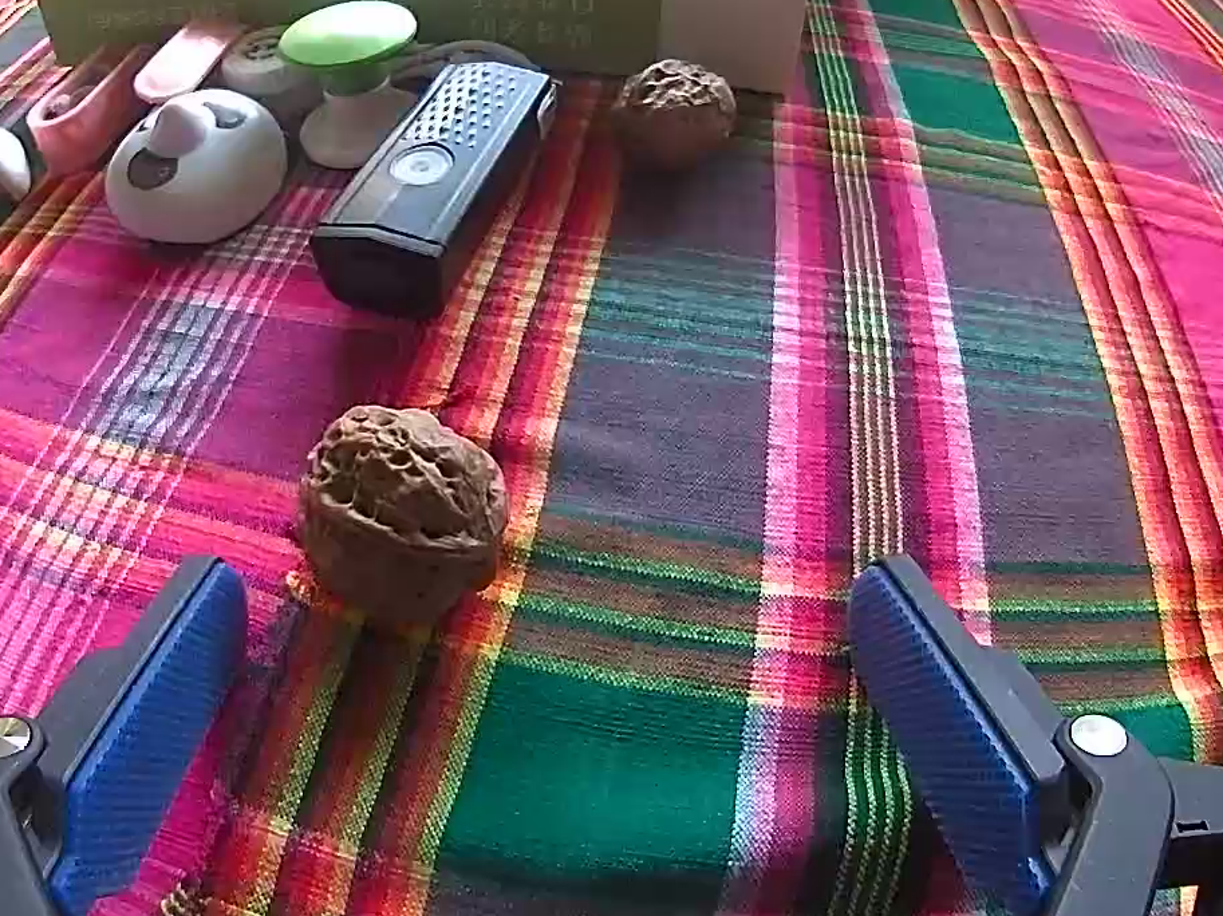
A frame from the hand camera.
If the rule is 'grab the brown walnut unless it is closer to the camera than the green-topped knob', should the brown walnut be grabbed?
No

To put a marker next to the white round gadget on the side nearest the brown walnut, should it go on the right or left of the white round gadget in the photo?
Right

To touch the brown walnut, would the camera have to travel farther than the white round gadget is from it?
No

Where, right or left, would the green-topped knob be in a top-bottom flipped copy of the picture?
Left

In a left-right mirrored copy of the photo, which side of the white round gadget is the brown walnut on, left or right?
Left

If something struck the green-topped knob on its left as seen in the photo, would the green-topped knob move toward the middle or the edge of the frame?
The middle

